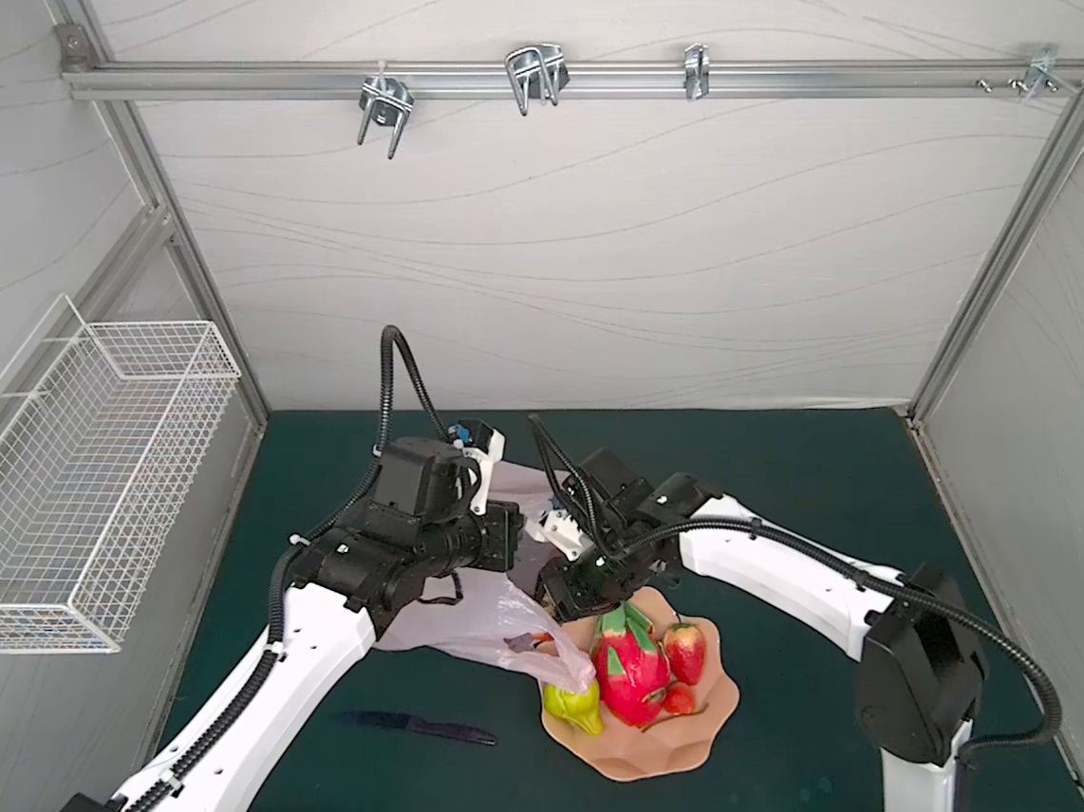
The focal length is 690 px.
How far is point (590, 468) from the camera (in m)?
0.71
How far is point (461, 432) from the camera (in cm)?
67.7
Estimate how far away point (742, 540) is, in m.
0.59
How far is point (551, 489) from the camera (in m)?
0.79
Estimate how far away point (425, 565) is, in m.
0.57
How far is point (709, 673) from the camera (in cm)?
88.6
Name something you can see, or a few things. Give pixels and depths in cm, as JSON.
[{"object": "dark blue knife", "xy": [437, 730], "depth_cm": 88.7}]
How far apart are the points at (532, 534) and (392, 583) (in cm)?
30.2
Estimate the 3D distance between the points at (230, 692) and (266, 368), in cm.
85.8
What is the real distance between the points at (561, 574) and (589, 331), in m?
0.54
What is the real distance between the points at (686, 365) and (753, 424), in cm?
17.5
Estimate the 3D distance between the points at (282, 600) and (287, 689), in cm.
6.9
